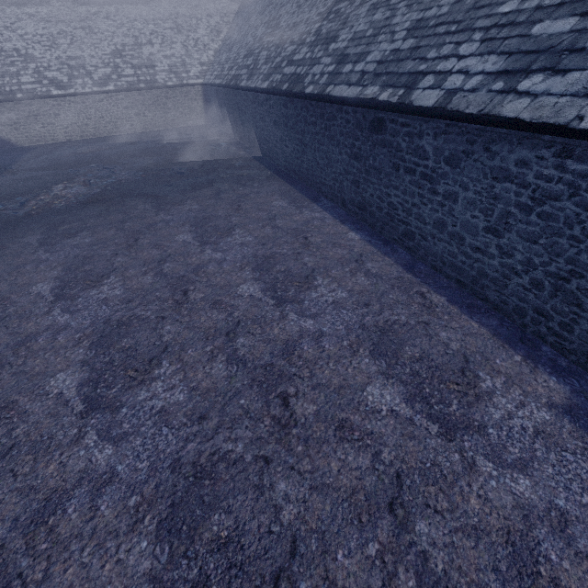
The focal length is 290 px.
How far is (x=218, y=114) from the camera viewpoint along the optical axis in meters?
22.2

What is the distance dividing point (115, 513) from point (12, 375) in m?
3.15

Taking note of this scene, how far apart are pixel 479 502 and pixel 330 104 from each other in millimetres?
8965

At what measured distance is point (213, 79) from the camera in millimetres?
20516

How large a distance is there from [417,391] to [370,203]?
203 inches

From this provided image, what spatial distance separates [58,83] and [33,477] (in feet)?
92.1

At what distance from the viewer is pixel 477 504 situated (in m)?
2.96

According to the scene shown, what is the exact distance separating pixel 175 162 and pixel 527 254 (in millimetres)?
15642

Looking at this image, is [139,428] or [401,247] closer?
[139,428]

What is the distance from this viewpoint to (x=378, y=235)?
24.8ft

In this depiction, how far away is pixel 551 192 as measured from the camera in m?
3.86

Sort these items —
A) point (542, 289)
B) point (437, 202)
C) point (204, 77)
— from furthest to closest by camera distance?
1. point (204, 77)
2. point (437, 202)
3. point (542, 289)

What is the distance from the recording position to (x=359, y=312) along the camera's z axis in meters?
5.30

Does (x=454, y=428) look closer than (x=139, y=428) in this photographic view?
Yes

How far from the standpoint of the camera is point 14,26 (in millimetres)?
21203

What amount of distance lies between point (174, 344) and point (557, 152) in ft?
19.9

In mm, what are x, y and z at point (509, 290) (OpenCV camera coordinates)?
(3504, -52, 4781)

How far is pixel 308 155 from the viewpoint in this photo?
1016cm

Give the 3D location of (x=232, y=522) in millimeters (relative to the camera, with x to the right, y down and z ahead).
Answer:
(-615, 2296, 2957)

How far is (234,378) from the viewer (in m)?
4.32

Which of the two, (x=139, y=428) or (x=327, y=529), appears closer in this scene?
(x=327, y=529)

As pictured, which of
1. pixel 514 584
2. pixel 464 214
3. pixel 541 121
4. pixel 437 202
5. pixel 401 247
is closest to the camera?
pixel 514 584

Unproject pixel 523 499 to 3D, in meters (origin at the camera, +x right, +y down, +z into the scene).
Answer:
(2.31, 2.07, 2.97)
